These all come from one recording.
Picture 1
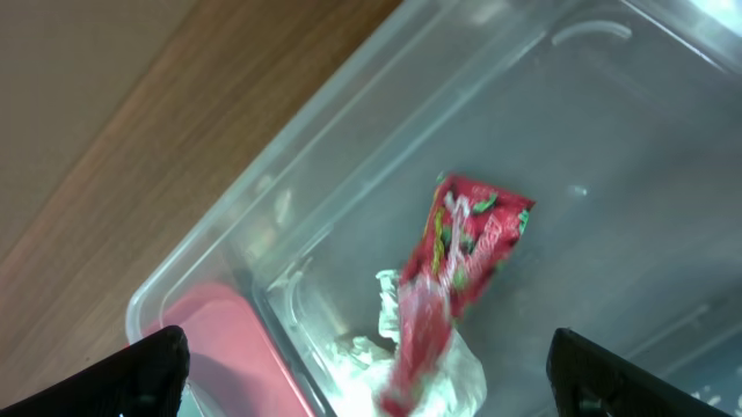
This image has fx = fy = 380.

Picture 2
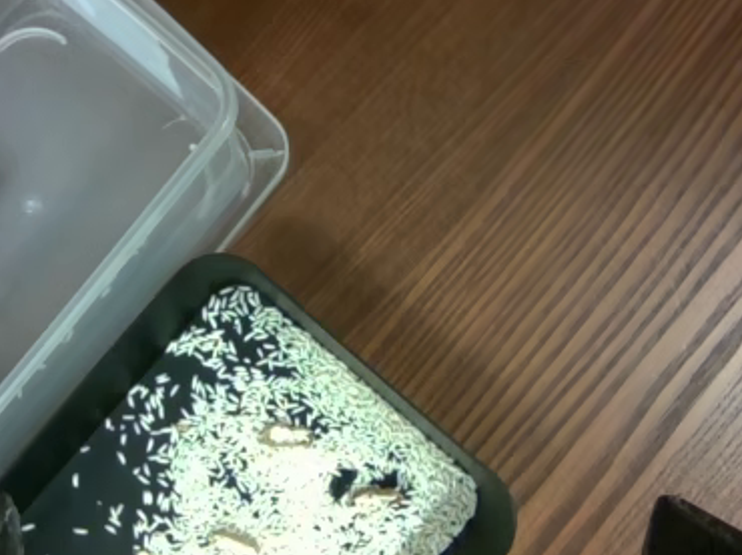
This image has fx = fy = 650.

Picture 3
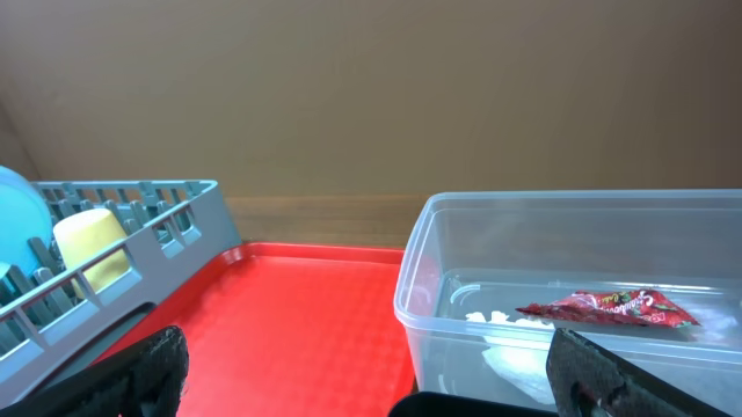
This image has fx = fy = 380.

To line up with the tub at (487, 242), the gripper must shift right.
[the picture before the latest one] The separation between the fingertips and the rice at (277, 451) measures 228 mm.
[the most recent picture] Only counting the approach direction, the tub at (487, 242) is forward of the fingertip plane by 254 mm.
